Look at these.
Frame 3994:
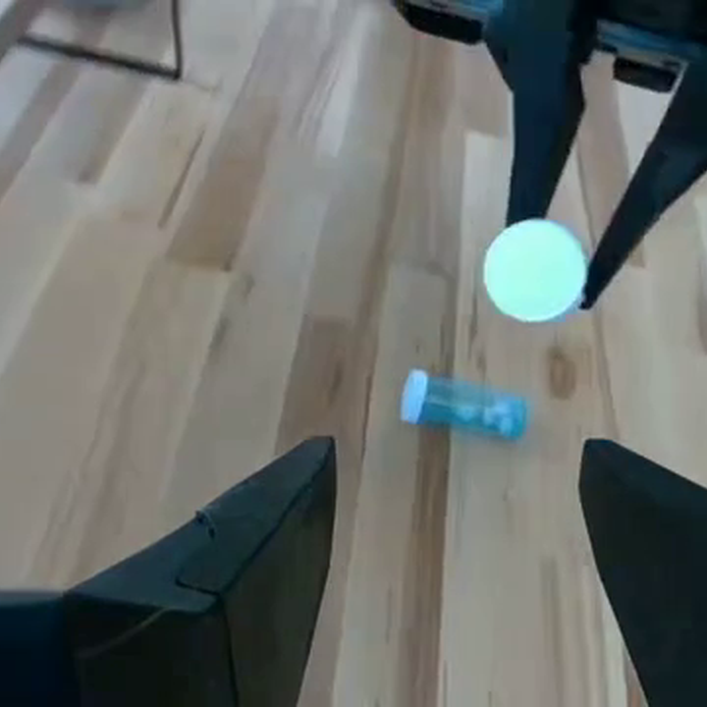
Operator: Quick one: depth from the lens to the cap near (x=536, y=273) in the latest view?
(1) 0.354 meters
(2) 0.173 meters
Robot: (2) 0.173 meters
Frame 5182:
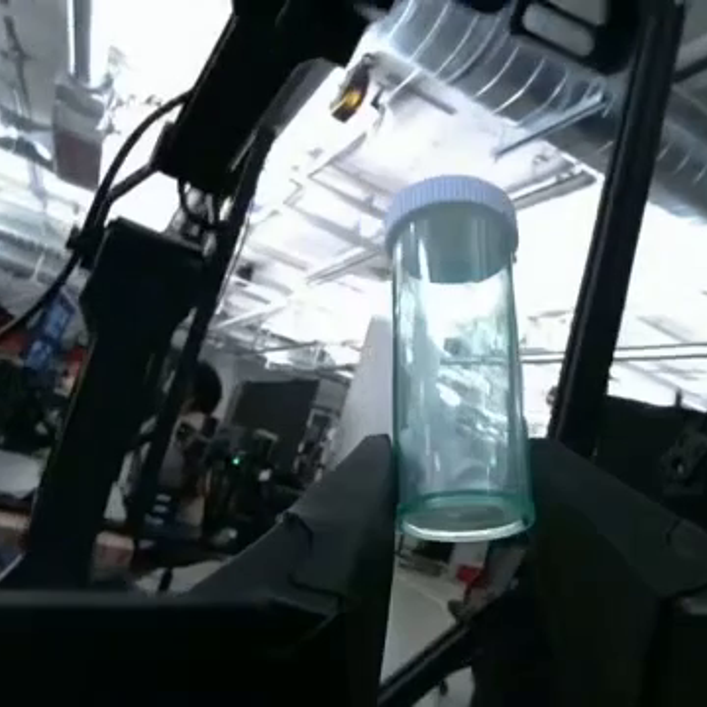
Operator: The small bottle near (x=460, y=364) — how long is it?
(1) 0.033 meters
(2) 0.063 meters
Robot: (2) 0.063 meters
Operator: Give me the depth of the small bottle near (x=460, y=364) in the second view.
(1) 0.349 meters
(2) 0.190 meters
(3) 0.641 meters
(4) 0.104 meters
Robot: (4) 0.104 meters
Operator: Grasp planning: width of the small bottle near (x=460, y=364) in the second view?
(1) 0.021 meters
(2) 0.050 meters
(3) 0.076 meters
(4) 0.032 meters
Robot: (1) 0.021 meters
